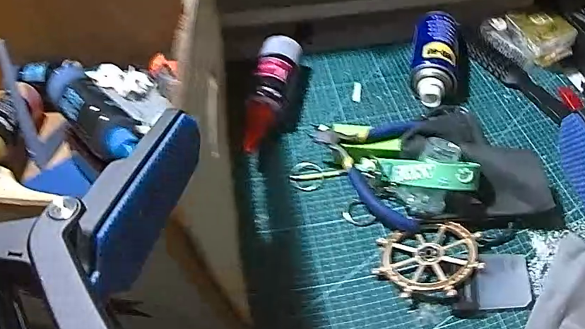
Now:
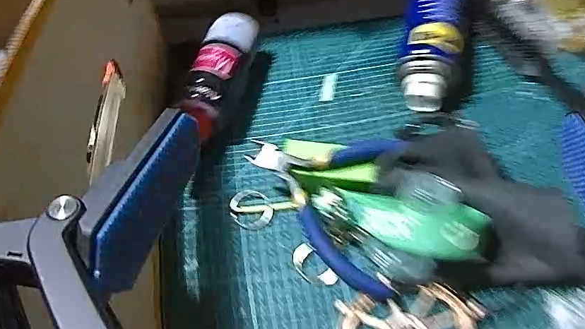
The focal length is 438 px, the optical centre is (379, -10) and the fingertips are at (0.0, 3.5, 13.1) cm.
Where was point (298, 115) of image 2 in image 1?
[335, 111]
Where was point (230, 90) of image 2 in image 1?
[287, 91]
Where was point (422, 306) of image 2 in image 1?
[442, 237]
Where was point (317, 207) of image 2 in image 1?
[360, 170]
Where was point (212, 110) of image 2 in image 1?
[276, 105]
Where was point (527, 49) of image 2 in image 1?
[510, 64]
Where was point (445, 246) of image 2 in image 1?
[454, 182]
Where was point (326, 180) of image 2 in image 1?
[366, 150]
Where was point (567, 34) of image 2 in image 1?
[539, 52]
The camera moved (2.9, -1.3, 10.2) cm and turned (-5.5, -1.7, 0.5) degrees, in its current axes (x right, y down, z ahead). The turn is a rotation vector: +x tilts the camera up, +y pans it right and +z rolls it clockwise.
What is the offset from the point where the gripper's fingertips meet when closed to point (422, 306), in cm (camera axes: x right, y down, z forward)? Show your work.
Match in image 1: (442, 237)
Lens distortion: too large to triangulate
Depth ≈ 16.8 cm
Right of the camera ≈ 2.1 cm
Down from the camera ≈ 15.1 cm
Offset = (right, down, depth) − fingertips = (2.1, 15.1, 16.8) − (0.0, 3.5, 13.1) = (2.1, 11.6, 3.7) cm
Between the fingers? no
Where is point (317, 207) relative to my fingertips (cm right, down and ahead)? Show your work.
Match in image 1: (360, 170)
Lens distortion: too large to triangulate
Depth ≈ 21.2 cm
Right of the camera ≈ -3.3 cm
Down from the camera ≈ 11.7 cm
Offset = (right, down, depth) − fingertips = (-3.3, 11.7, 21.2) − (0.0, 3.5, 13.1) = (-3.3, 8.2, 8.1) cm
Between the fingers? no
